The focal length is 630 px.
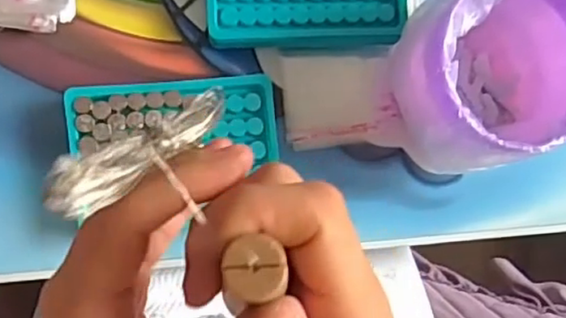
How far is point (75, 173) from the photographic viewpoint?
0.139 metres

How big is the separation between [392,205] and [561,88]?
0.134 metres

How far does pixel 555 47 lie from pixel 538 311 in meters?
0.269

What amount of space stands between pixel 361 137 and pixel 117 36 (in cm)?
17.7

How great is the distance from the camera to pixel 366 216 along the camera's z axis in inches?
18.10

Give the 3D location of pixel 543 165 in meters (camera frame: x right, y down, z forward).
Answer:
(0.193, 0.007, 0.472)

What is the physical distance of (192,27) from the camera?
17.21 inches

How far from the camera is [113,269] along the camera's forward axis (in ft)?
0.558

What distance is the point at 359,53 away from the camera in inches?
17.90

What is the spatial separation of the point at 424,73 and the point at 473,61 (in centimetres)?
8.6

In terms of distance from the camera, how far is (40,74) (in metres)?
0.433

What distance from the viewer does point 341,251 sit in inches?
6.23

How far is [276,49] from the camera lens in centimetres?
44.6

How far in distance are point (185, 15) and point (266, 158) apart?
0.370 feet

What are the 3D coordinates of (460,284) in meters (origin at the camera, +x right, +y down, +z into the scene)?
(0.172, 0.123, 0.601)

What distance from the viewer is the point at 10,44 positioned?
0.420m

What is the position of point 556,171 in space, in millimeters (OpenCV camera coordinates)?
(203, 11, 474)
